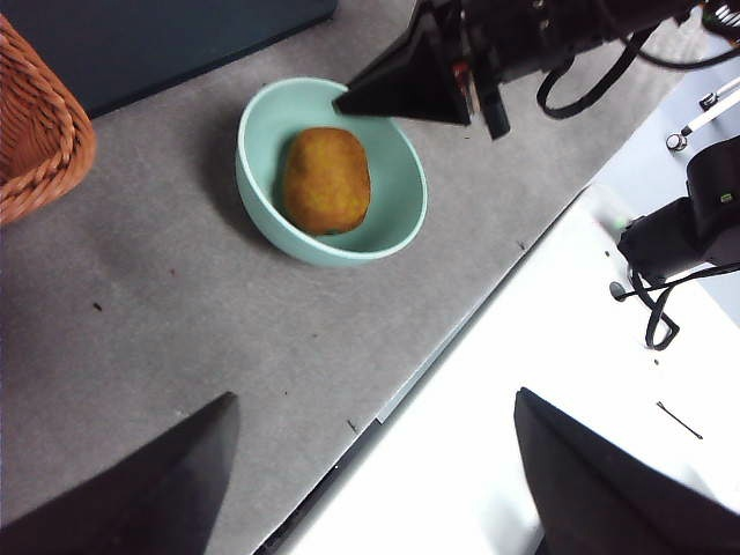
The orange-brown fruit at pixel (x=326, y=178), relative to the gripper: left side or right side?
Left
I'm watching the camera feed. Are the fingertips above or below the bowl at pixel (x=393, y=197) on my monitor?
Below
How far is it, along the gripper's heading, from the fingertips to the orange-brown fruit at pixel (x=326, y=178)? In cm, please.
About 21.3 centimetres
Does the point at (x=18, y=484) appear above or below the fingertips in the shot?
Below
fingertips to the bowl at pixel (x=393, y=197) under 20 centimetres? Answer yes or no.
No
